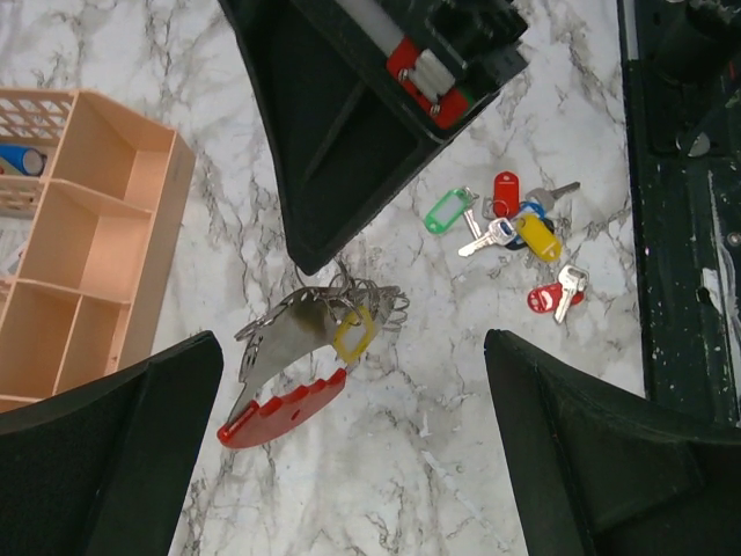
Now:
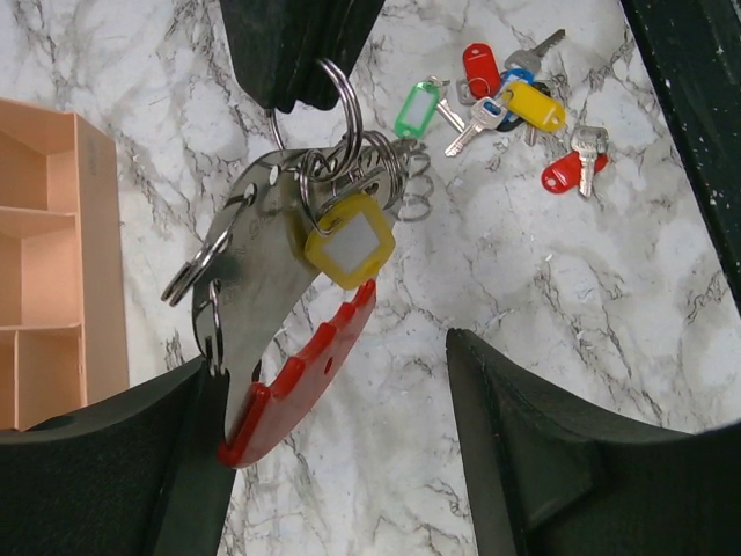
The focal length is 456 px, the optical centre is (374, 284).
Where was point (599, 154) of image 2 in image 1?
[577, 291]
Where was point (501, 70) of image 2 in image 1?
[522, 199]
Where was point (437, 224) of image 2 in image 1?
[435, 307]
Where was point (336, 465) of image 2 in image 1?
[298, 477]
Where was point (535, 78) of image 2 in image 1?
[546, 214]
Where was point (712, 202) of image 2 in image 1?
[654, 356]
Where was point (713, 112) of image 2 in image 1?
[674, 286]
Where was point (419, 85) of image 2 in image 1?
[454, 191]
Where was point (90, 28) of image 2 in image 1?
[204, 57]
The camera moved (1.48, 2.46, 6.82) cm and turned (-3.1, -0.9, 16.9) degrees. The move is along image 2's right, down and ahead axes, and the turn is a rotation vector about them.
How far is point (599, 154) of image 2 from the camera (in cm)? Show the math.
Same point in image 1: (577, 291)
Lens distortion: small
With the camera's turn undone = (577, 291) rotated by (3.1, 0.9, -16.9) degrees = (576, 206)
Shift in y = 206 - 154 = 52 px
Pixels from centre = 206 - 284 = -78 px
Depth = (focal length * move down - pixels from centre * move ahead) / shift = (456 * 2.46 - (-78) * 6.82) / 52 = (1121.76 - (-531.96)) / 52 = 1653.72 / 52 = 31.8 cm
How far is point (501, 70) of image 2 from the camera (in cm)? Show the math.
Same point in image 1: (522, 199)
Lens distortion: small
With the camera's turn undone = (522, 199) rotated by (3.1, 0.9, -16.9) degrees = (497, 132)
Shift in y = 132 - 70 = 62 px
Pixels from centre = 132 - 284 = -152 px
Depth = (focal length * move down - pixels from centre * move ahead) / shift = (456 * 2.46 - (-152) * 6.82) / 62 = (1121.76 - (-1036.64)) / 62 = 2158.4 / 62 = 34.8 cm
